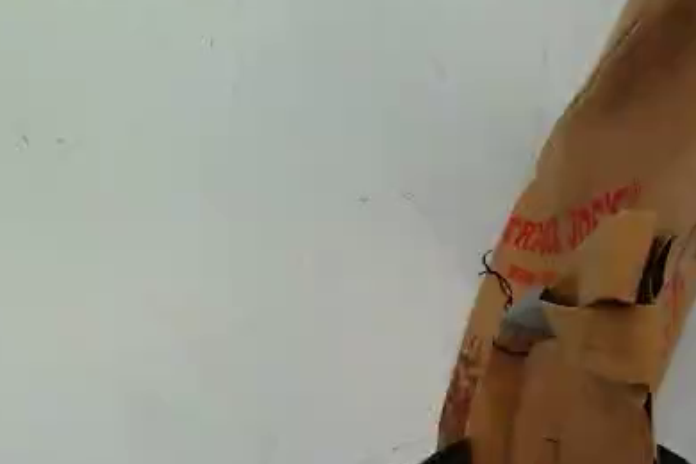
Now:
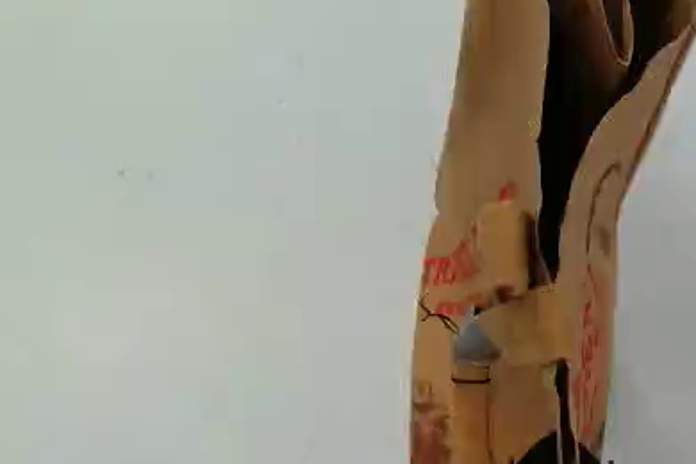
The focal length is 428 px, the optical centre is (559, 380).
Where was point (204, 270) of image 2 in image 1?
[117, 255]
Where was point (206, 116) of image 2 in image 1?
[113, 62]
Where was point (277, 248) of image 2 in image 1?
[206, 228]
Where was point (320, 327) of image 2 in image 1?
[264, 325]
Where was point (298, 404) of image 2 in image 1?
[242, 418]
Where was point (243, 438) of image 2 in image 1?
[177, 459]
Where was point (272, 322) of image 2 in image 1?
[204, 319]
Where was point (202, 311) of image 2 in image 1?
[117, 306]
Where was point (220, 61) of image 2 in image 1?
out of view
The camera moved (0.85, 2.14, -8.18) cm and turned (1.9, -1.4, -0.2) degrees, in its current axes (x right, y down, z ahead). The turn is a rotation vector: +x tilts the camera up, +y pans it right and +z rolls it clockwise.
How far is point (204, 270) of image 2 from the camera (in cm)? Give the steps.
Same point in image 1: (117, 255)
Lens distortion: too large to triangulate
Depth ~ 45.9 cm
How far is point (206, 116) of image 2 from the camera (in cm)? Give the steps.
Same point in image 1: (113, 62)
Lens distortion: too large to triangulate
Depth ~ 43.0 cm
